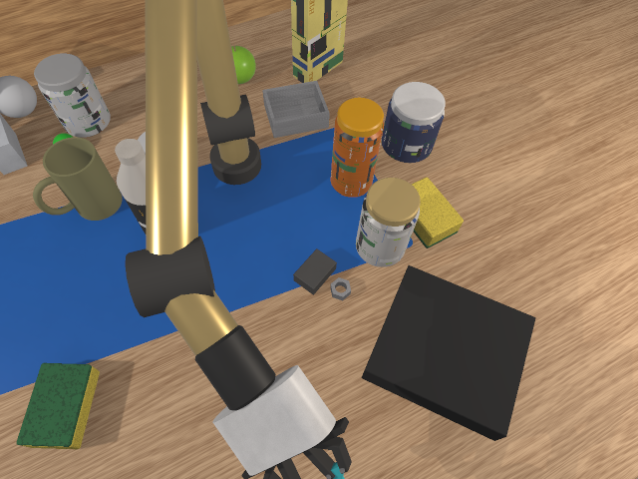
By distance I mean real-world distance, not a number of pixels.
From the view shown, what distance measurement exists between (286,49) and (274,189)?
330mm

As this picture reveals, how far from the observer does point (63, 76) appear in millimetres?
694

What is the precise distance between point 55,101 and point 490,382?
72.5cm

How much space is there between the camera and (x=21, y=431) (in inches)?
20.79

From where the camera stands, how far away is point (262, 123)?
810 mm

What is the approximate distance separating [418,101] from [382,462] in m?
0.496

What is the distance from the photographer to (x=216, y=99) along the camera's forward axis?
61.8 cm

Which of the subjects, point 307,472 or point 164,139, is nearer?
point 164,139

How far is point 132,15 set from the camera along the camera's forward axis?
0.922m

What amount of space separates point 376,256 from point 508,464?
295mm

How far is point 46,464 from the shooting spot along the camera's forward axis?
1.776 feet

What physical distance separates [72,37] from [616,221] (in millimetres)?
1012

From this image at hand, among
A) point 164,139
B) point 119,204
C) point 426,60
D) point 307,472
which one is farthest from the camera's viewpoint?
point 426,60

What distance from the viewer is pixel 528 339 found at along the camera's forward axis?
0.588m

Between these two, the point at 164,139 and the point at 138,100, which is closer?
the point at 164,139

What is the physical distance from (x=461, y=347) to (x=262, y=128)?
0.477 m

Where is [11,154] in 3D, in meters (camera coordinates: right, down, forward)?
(-0.470, -0.130, 0.721)

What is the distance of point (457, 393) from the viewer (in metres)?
0.553

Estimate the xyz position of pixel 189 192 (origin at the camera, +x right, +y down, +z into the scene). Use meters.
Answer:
(-0.114, -0.042, 0.416)

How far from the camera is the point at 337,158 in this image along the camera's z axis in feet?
2.200

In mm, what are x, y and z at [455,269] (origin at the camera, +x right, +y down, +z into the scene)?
(196, 44, 679)

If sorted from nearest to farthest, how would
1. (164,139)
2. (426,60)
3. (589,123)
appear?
(164,139), (589,123), (426,60)

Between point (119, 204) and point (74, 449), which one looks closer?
point (74, 449)
